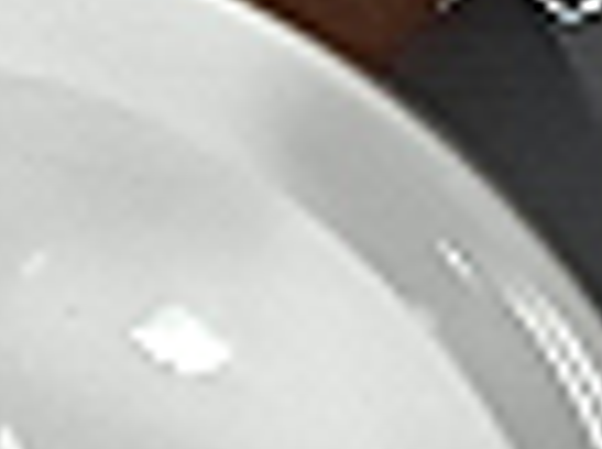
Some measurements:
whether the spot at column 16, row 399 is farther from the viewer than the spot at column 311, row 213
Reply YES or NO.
YES.
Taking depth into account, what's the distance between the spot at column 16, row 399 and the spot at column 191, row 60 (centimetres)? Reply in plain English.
About 6.8 centimetres apart.
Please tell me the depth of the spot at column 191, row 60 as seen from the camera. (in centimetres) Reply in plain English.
Looks like 14.3 centimetres.
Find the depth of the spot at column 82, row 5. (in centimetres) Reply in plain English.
I'd say 14.8 centimetres.
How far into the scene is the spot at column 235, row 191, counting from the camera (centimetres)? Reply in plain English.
Depth: 15.9 centimetres.
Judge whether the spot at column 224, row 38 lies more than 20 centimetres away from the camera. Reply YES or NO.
NO.
